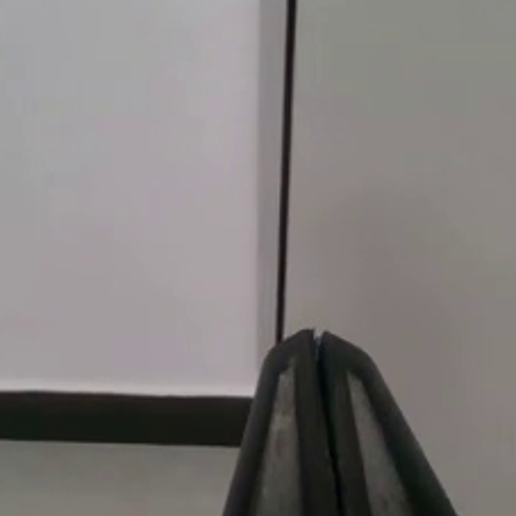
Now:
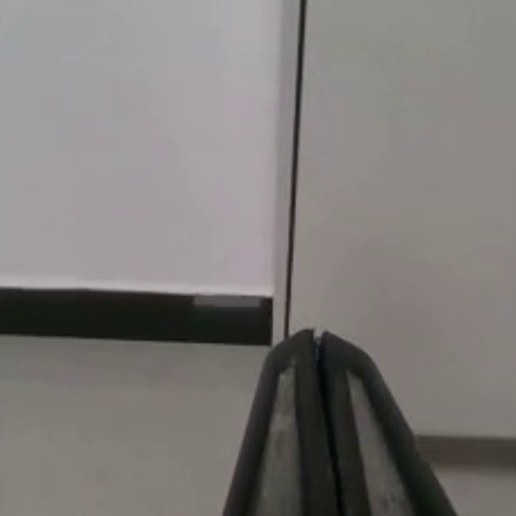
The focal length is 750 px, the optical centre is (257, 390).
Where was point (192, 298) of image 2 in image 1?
[169, 400]
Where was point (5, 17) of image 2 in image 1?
out of view
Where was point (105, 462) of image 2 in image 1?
out of view
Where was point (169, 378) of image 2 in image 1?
[141, 496]
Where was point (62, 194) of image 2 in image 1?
[9, 291]
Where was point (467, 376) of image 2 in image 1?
out of view
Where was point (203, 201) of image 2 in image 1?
[176, 298]
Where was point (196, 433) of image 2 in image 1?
out of view
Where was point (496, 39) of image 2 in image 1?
out of view
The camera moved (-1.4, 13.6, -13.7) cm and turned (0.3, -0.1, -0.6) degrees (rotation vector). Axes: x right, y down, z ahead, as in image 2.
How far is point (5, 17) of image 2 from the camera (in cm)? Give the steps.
Match in image 1: out of view, so can't triangulate
Depth ≈ 75.0 cm
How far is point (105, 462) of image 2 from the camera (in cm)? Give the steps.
Match in image 1: out of view, so can't triangulate
Depth ≈ 87.1 cm
